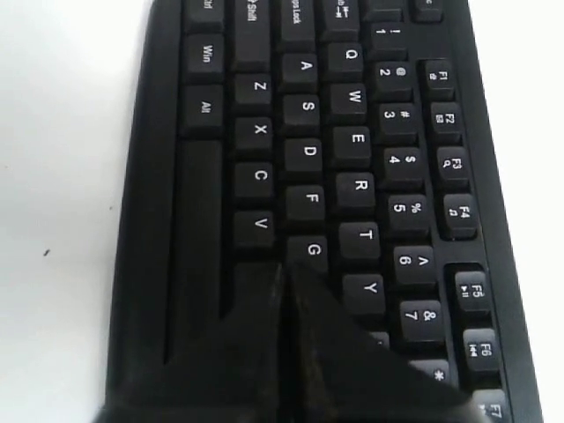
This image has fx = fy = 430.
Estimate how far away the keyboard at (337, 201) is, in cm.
16.2
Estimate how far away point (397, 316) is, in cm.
14.9
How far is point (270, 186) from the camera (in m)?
0.16
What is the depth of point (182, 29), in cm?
18.5
